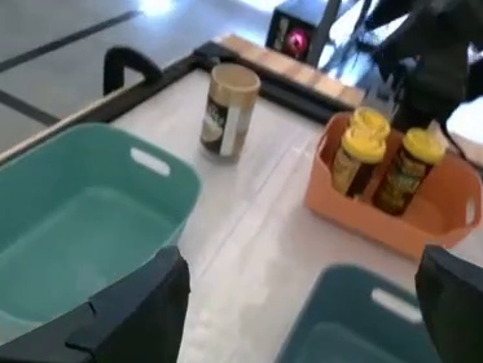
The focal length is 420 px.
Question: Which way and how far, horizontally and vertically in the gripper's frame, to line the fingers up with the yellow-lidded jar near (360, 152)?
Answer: 9.5 cm right / 5.6 cm down

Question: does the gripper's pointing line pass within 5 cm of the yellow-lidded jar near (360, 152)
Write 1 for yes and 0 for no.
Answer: 0

